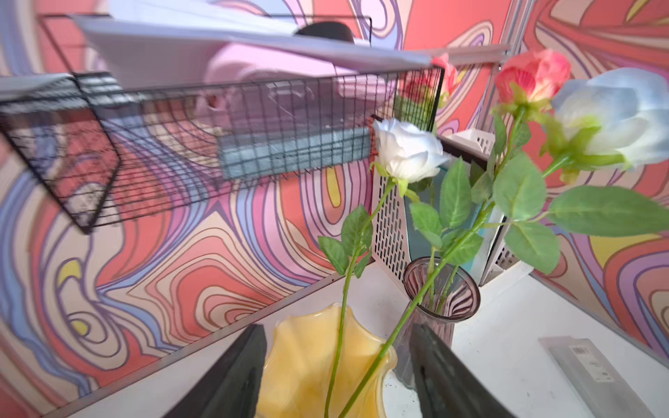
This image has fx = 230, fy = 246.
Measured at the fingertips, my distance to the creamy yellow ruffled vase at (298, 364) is 8.4 inches.
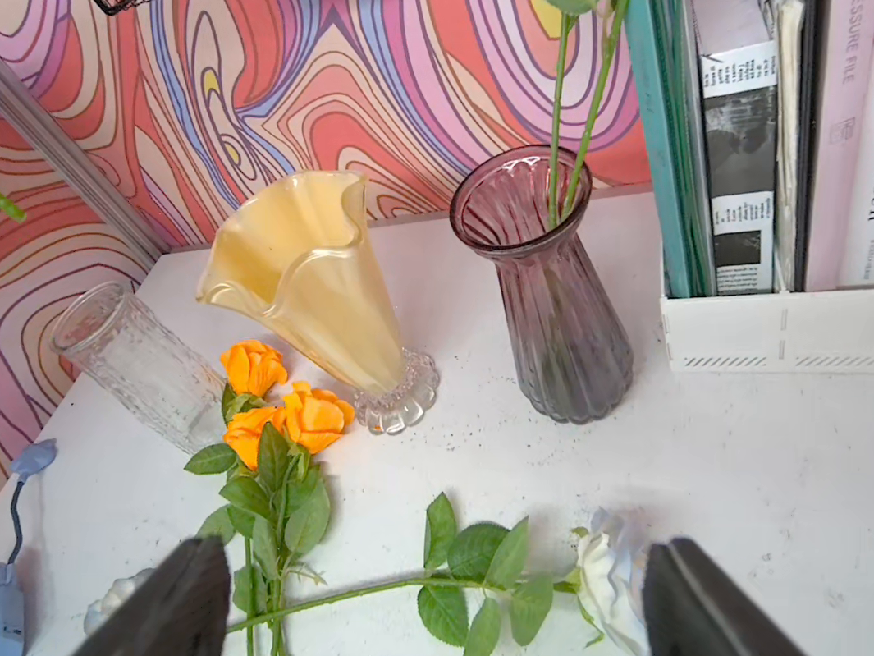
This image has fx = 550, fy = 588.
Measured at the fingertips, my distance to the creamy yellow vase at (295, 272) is 12.2 inches.
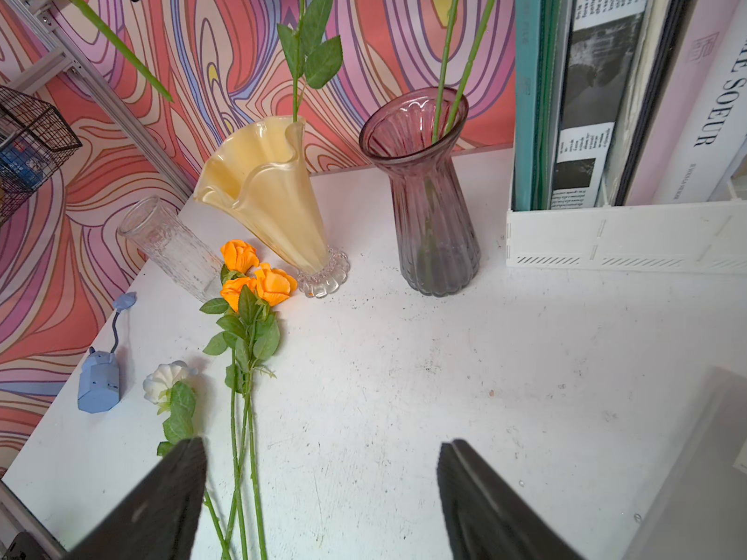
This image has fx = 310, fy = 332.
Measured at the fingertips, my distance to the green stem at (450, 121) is 11.0 inches.
